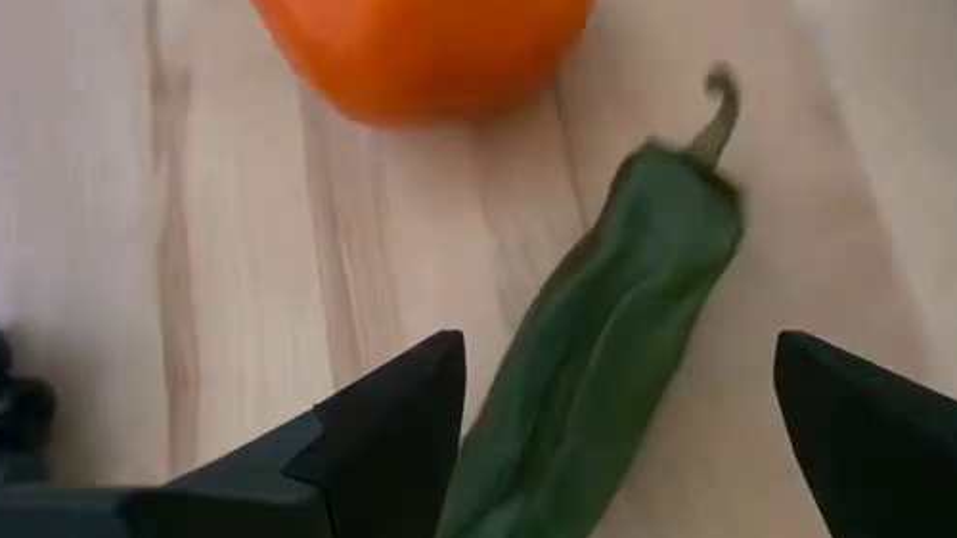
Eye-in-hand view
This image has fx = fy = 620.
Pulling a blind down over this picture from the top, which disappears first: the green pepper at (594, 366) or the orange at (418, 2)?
the orange
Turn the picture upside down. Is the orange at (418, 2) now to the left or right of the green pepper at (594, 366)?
right
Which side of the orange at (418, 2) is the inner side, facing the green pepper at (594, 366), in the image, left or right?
right
